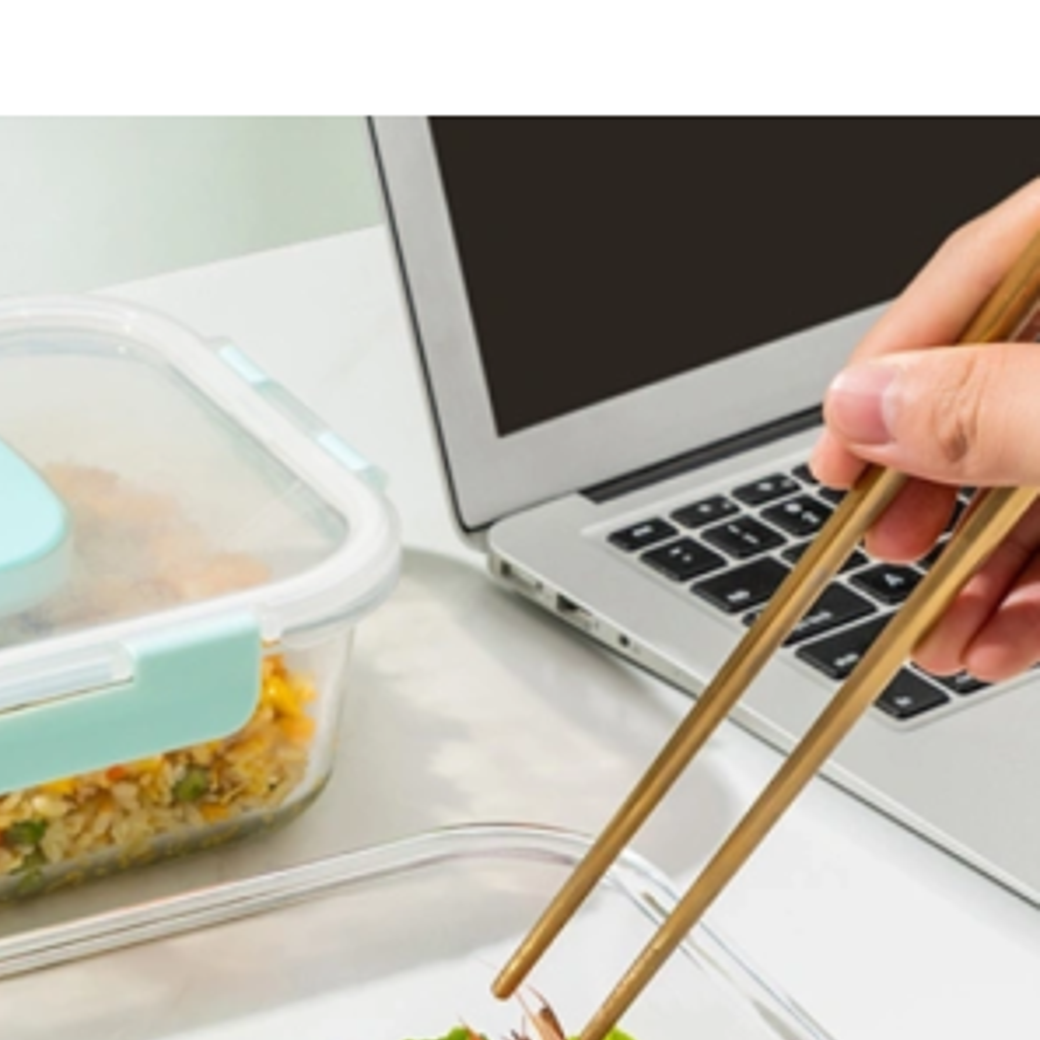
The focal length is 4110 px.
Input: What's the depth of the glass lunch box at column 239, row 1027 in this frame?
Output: From the lens, the glass lunch box at column 239, row 1027 is about 31.4 in away.
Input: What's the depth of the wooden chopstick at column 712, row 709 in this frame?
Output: From the lens, the wooden chopstick at column 712, row 709 is about 28.9 in away.
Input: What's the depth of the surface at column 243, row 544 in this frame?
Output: From the lens, the surface at column 243, row 544 is about 34.3 in away.
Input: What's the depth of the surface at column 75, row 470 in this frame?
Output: From the lens, the surface at column 75, row 470 is about 34.9 in away.
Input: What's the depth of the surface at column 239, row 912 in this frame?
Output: From the lens, the surface at column 239, row 912 is about 31.4 in away.
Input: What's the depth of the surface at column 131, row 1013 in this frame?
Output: From the lens, the surface at column 131, row 1013 is about 31.0 in away.
